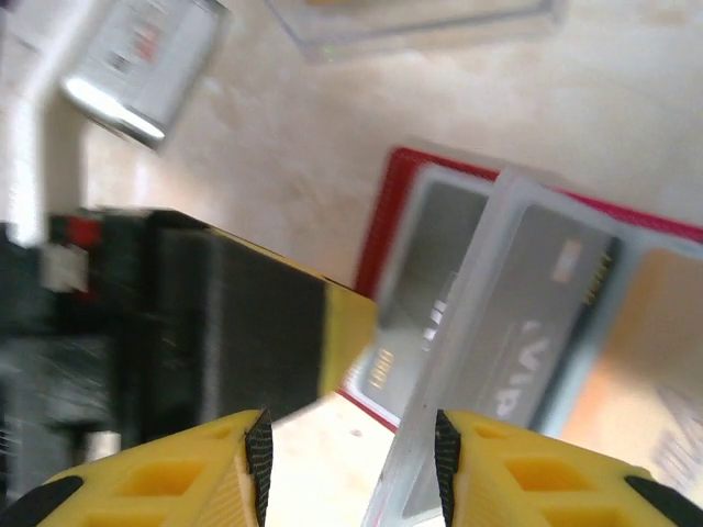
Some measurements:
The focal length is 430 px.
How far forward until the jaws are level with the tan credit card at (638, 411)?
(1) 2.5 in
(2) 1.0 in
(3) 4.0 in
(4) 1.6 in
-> 2
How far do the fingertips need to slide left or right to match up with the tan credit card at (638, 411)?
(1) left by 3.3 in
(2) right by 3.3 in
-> 2
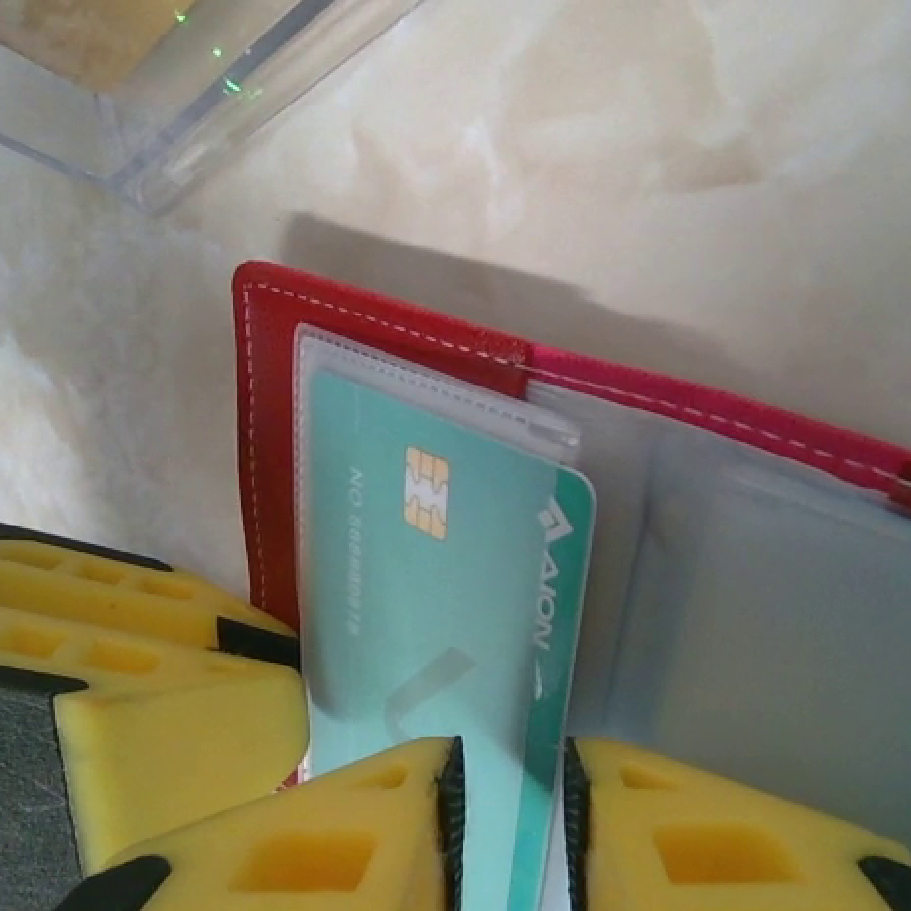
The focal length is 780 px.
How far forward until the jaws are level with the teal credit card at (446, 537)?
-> 0.8 in
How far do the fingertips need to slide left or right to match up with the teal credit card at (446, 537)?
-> Left by 0.4 in
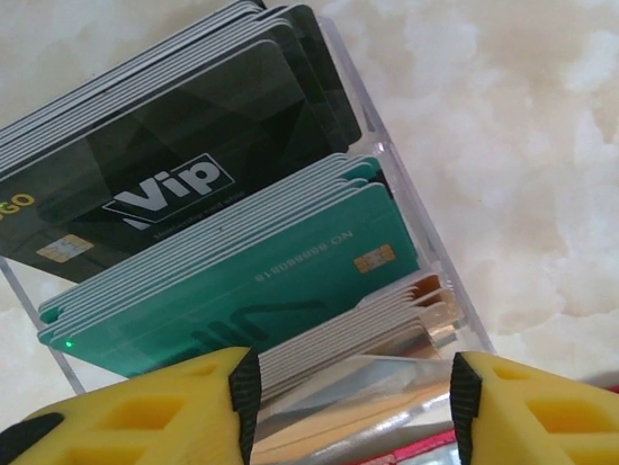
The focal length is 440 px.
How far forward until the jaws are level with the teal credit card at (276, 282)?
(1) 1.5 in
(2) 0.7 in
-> 2
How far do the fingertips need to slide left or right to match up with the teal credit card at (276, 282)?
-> Left by 0.8 in
